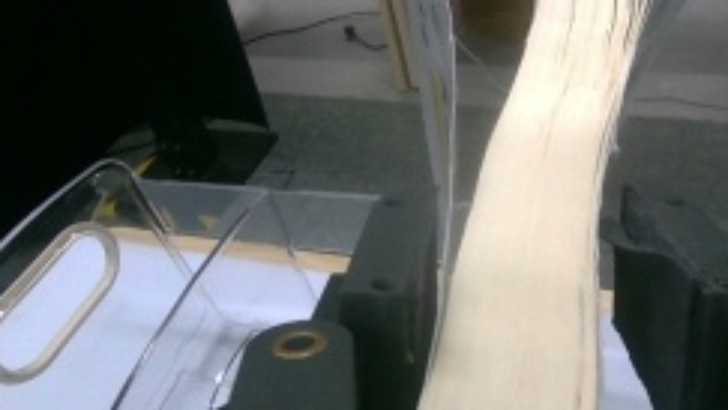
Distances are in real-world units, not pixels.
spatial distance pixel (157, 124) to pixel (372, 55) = 0.7 m
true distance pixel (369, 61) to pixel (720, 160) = 1.1 m
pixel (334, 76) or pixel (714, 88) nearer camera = pixel (714, 88)
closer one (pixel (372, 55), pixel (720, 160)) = pixel (720, 160)
